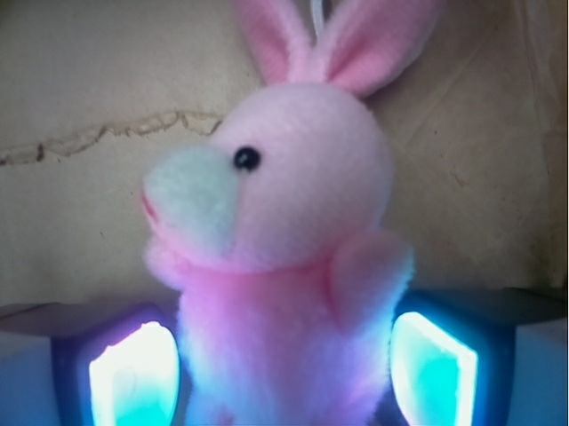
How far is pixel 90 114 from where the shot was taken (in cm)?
7.8

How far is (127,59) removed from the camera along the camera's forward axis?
7.8cm

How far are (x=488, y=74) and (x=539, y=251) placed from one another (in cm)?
5.3

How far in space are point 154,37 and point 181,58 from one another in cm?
1.0

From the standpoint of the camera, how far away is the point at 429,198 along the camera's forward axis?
0.257 feet

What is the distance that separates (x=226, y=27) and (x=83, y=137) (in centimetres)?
5.0

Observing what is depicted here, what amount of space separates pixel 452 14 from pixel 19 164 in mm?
130

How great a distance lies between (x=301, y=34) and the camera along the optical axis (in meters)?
0.069

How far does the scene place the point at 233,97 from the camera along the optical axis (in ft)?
0.260

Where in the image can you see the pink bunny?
(285, 258)

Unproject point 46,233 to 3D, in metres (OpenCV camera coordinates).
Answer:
(-0.061, 0.005, 0.077)

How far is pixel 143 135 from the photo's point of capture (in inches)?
3.08

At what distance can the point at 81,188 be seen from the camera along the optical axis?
0.254 feet

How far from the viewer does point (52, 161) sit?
77mm

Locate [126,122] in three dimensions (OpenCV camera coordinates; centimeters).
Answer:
(-3.9, -2.6, 7.8)
